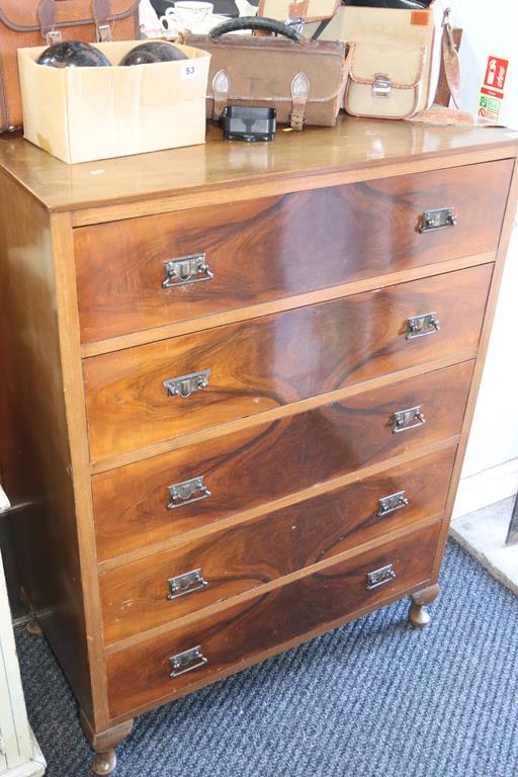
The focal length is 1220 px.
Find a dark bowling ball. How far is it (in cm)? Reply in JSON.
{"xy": [73, 56], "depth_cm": 217.9}
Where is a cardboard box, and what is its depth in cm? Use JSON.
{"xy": [113, 105], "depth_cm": 216.1}
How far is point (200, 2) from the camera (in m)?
2.686
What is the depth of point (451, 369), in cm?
267.7
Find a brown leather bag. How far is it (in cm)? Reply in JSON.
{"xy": [274, 71], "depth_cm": 238.9}
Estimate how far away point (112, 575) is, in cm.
238.7
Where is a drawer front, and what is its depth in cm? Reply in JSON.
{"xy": [280, 245], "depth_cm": 225.0}
